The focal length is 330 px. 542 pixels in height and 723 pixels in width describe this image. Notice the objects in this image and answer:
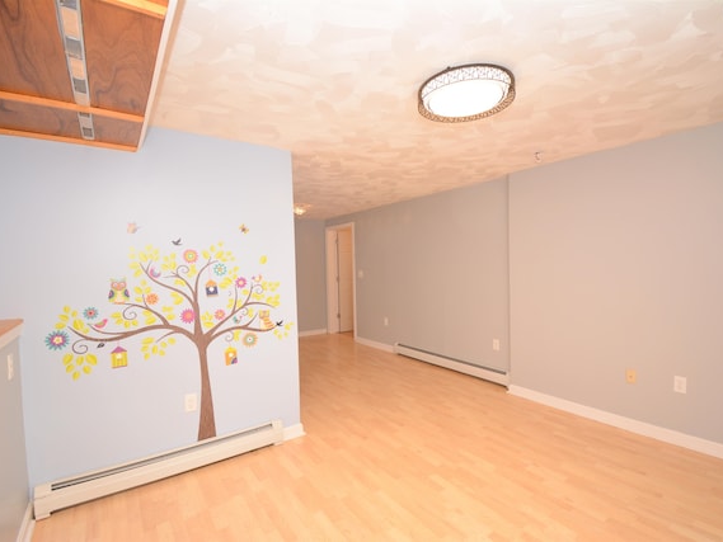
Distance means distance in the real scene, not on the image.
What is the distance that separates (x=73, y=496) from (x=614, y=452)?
3.39m

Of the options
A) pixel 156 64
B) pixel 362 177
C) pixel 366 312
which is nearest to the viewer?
pixel 156 64

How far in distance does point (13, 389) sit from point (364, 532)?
6.17 feet

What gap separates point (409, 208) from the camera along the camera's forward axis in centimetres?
472

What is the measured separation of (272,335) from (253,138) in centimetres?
144

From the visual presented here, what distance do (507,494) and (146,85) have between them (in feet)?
8.97

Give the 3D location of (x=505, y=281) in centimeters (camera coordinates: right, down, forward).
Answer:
(157, 11, 357)

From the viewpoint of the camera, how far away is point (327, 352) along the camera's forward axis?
5198mm

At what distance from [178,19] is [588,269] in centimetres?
319

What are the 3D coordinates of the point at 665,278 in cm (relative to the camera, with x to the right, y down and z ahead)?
(226, 6, 241)

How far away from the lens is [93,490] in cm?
193

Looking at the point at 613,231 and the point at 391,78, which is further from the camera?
the point at 613,231

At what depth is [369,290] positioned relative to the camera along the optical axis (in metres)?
5.59

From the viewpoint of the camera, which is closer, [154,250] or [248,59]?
[248,59]

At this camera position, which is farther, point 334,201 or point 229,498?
point 334,201

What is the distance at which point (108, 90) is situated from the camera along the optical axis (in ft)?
4.75

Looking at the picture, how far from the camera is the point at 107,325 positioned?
2.04 meters

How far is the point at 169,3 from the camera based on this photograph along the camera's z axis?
0.98m

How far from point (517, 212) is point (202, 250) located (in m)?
2.89

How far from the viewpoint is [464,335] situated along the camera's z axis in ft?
13.2

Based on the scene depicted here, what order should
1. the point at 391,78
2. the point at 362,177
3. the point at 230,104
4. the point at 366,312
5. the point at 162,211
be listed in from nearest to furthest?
1. the point at 391,78
2. the point at 230,104
3. the point at 162,211
4. the point at 362,177
5. the point at 366,312

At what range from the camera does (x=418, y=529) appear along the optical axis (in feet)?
5.43

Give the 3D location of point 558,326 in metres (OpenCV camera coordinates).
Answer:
(1.83, 0.52, 3.04)
